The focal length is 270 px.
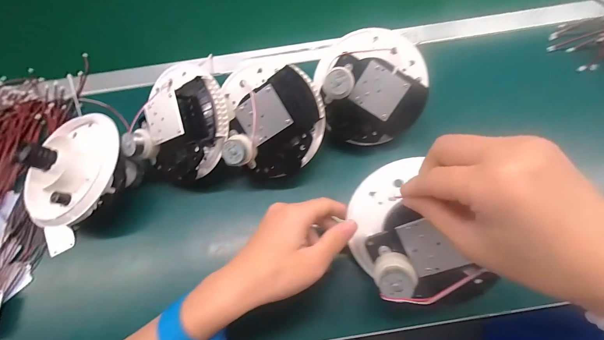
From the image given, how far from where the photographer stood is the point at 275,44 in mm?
1167

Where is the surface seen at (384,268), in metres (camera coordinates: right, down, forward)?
(0.066, 0.079, 0.218)

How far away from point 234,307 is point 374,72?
0.249 meters

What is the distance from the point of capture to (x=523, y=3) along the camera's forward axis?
841 mm

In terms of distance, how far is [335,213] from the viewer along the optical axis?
24.4 centimetres

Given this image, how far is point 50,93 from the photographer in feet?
1.261

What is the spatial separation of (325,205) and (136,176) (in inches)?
8.81

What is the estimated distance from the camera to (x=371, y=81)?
0.929ft

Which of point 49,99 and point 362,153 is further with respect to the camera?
point 49,99

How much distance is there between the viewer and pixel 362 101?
28.8 cm

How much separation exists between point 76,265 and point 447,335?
3.283 feet

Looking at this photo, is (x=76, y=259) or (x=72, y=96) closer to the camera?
(x=76, y=259)

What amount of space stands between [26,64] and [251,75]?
0.783 metres

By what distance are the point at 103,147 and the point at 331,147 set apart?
0.813ft

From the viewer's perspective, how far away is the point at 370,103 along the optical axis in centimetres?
28.7

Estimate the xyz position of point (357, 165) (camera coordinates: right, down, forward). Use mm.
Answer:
(71, -6, 346)

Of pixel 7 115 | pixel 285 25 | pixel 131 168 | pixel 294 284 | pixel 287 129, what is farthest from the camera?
pixel 285 25

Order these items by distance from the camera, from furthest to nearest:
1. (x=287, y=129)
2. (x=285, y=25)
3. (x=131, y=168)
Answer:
(x=285, y=25) → (x=131, y=168) → (x=287, y=129)

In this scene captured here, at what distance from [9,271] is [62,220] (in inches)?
3.52

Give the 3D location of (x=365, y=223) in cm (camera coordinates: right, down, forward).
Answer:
(5.8, 4.8, 24.4)

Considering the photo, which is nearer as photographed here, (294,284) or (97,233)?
(294,284)

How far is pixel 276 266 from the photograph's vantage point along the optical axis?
0.643 feet

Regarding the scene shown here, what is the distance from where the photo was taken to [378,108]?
286mm
